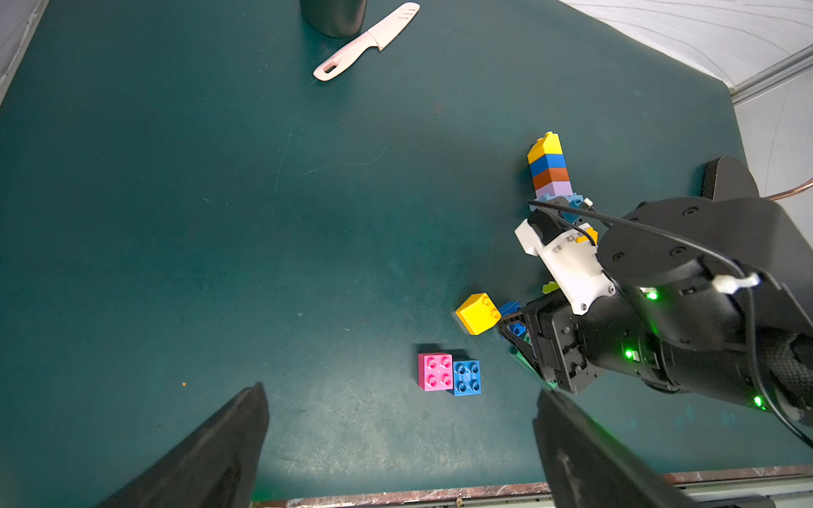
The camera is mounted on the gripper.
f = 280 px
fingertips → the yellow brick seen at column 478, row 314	0.232 m.
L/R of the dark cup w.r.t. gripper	Left.
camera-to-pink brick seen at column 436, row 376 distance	0.294 m.
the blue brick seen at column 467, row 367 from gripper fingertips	0.236 m.
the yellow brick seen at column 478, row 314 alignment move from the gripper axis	Right: 0.083 m, down: 0.114 m.
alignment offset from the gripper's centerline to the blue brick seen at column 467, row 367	Right: 0.070 m, down: 0.160 m.
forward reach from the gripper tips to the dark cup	0.344 m.
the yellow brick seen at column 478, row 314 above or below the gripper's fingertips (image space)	Above.
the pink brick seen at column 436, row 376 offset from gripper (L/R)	Right: 0.035 m.
